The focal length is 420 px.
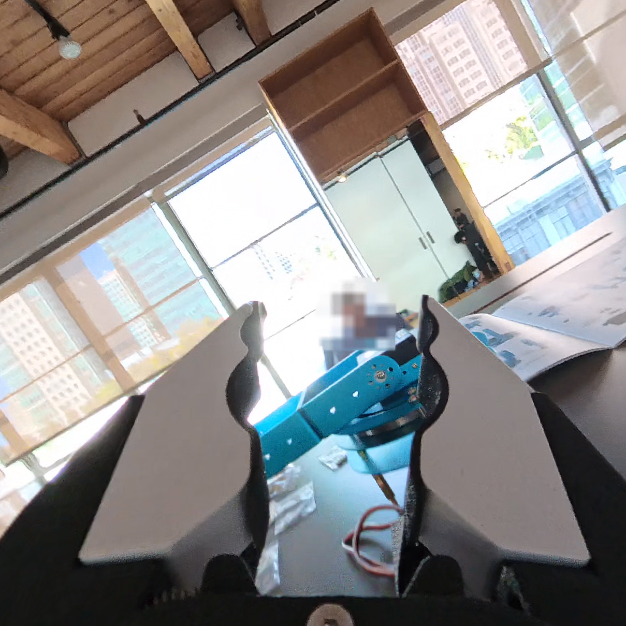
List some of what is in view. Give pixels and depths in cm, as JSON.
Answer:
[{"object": "blue assembly", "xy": [352, 403], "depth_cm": 24.2}]

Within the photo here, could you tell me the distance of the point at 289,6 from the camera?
11.104ft

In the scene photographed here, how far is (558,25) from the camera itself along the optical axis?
3384 millimetres

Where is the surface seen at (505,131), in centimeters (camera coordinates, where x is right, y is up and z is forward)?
(170.8, 156.3, 366.0)

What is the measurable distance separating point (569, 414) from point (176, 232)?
12.780ft

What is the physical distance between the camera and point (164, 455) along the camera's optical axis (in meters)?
0.079

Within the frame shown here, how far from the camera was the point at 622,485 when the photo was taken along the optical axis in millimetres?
66

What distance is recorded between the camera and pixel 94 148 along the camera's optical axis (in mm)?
3563

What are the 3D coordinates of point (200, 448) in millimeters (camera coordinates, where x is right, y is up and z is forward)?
(-21, -26, 80)

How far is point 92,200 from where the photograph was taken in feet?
11.794

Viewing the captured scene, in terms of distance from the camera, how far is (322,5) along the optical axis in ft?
9.666

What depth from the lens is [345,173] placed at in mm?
3616
